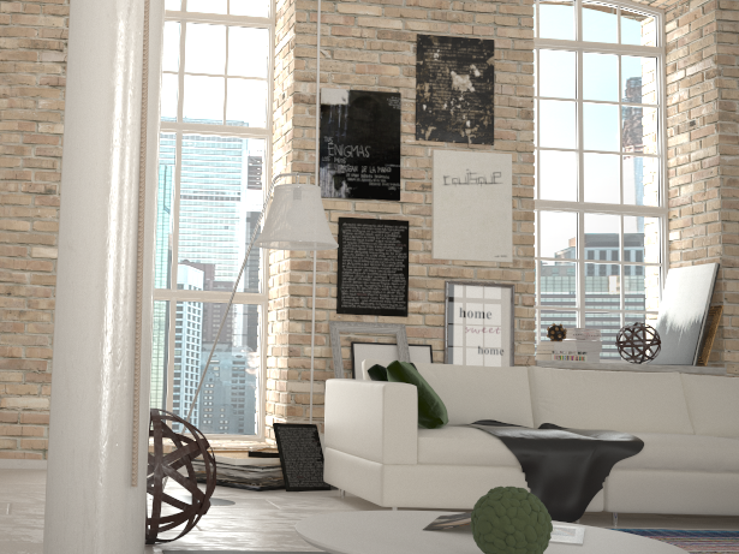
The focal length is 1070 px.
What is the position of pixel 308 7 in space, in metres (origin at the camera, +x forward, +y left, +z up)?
(7.66, 0.43, 1.92)

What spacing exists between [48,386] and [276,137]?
8.34 ft

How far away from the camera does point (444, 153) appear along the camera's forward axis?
7860 mm

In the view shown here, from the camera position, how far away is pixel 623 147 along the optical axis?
912 centimetres

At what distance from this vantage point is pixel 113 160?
245 cm

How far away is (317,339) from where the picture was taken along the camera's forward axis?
24.6 feet

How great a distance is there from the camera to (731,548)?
5.25 m

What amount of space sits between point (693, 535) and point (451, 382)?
1455mm

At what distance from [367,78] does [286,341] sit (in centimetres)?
197

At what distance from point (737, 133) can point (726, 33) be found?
771 millimetres

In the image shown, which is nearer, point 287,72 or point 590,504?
point 590,504

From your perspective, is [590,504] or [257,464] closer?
[590,504]

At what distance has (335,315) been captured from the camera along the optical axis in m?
7.55

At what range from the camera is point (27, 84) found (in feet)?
23.0

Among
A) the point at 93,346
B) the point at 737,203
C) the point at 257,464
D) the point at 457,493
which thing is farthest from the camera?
the point at 737,203

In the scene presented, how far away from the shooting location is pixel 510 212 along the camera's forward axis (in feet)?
26.2

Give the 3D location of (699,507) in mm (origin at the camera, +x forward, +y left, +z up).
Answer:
(5857, -1616, -1150)

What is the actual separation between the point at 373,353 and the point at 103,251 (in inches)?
205

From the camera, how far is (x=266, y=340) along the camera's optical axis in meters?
8.05

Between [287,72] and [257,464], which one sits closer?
[257,464]

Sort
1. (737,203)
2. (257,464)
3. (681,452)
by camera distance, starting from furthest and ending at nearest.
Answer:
(737,203) > (257,464) > (681,452)

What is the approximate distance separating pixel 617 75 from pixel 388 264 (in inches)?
111

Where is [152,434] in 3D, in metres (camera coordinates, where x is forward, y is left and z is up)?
(4.54, 0.92, -0.68)
